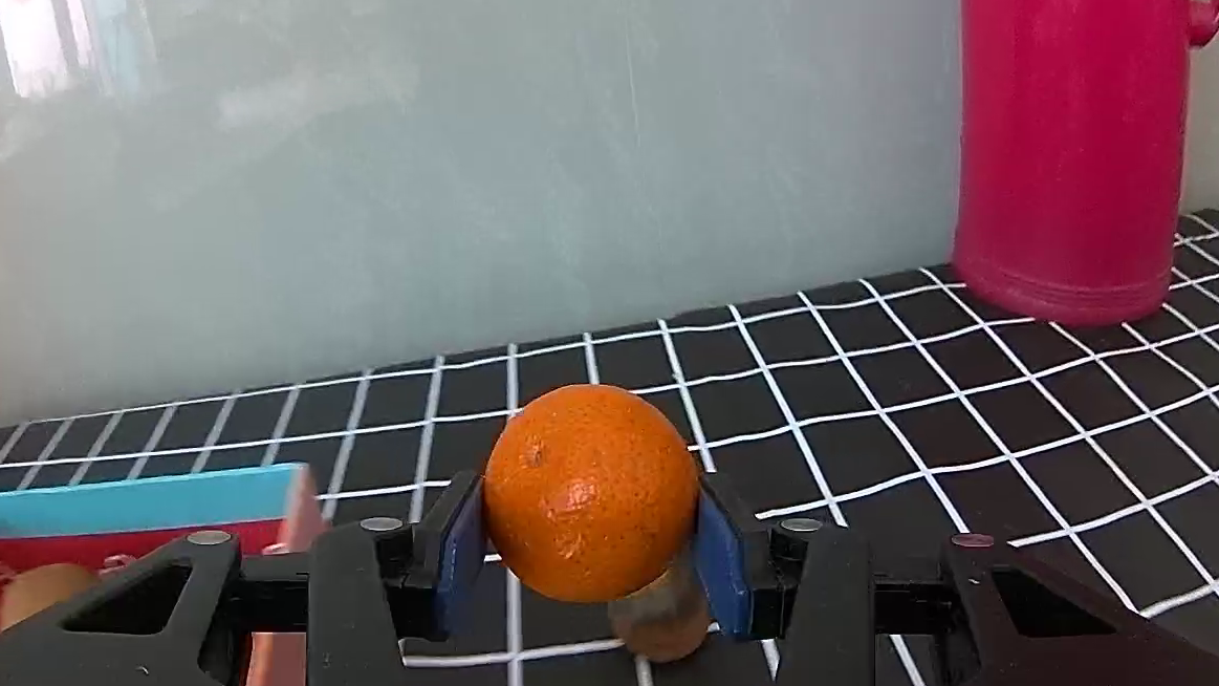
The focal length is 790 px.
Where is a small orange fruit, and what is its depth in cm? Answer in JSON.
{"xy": [588, 474], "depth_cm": 11.9}
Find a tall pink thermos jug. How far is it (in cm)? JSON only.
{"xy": [1083, 20], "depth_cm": 29.4}
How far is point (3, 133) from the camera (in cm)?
36.8
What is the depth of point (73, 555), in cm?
24.1
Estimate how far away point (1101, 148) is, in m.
0.314
